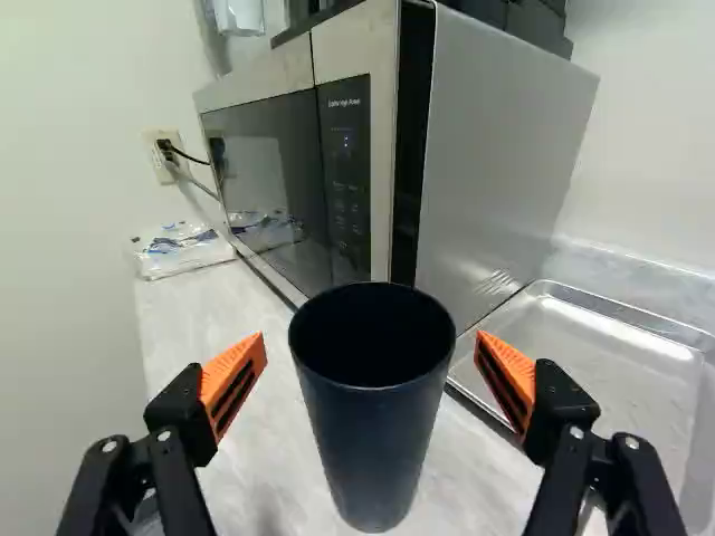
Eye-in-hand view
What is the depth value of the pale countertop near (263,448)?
0.254m
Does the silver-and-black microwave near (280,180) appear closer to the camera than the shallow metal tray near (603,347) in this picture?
Yes
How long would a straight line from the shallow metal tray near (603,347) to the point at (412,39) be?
0.424m
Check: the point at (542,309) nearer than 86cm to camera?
Yes
